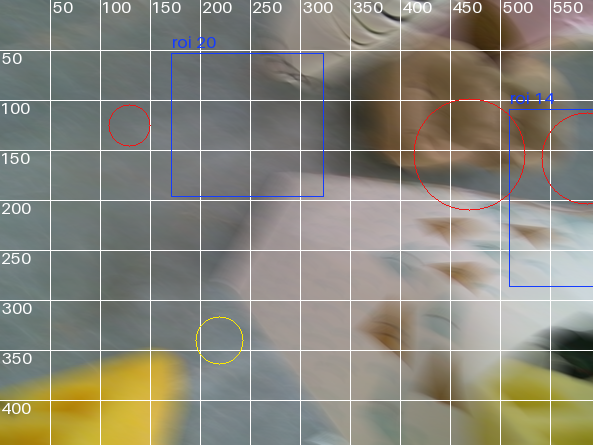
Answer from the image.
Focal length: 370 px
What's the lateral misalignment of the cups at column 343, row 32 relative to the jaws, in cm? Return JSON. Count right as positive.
{"right_cm": 2.8}
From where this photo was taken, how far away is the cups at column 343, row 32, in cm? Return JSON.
{"estimate_cm": 22.7}
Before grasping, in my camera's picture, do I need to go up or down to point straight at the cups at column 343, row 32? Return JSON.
{"estimate": "up"}
